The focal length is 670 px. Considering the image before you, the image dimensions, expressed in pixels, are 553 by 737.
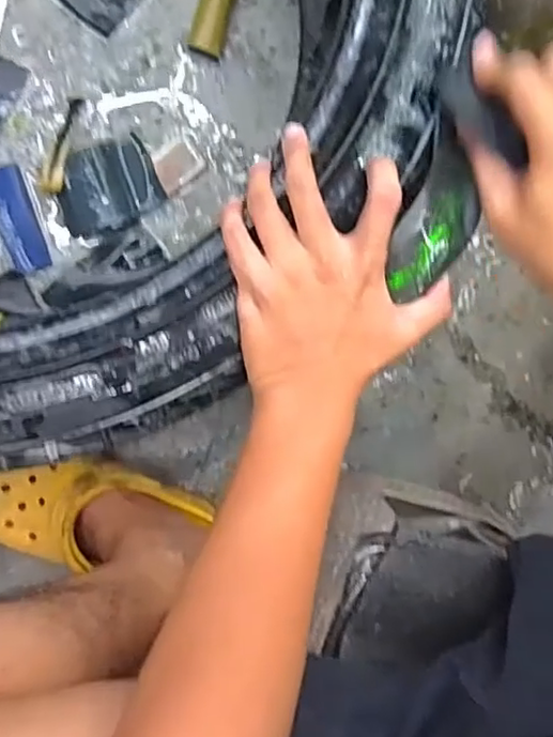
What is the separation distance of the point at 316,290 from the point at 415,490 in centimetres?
30.7

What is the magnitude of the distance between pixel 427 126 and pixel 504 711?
317mm

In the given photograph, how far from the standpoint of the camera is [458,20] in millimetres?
389

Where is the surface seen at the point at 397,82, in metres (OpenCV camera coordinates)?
(0.070, -0.166, 0.383)

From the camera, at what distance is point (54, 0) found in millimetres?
577

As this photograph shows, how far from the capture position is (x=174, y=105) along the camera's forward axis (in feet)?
1.991

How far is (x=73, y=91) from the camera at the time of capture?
0.590 m

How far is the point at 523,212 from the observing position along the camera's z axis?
34.2cm

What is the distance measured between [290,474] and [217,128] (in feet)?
1.282

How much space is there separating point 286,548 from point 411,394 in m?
0.374

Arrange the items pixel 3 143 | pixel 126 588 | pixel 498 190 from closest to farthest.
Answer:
1. pixel 498 190
2. pixel 126 588
3. pixel 3 143

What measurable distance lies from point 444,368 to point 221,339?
0.336 meters

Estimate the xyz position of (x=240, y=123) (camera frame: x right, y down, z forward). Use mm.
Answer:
(-35, -232, 619)

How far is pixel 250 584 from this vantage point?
0.300 metres

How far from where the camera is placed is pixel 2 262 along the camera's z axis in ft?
1.973

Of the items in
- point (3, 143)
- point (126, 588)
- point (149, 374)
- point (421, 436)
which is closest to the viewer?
point (149, 374)

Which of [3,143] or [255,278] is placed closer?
[255,278]

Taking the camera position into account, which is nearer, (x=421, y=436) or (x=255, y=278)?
(x=255, y=278)

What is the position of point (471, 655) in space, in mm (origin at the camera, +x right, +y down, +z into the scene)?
(106, 156, 393)

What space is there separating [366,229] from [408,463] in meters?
0.354

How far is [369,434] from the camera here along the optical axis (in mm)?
663

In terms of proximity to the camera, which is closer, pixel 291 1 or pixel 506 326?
pixel 291 1

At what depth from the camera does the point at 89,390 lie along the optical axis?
381 mm
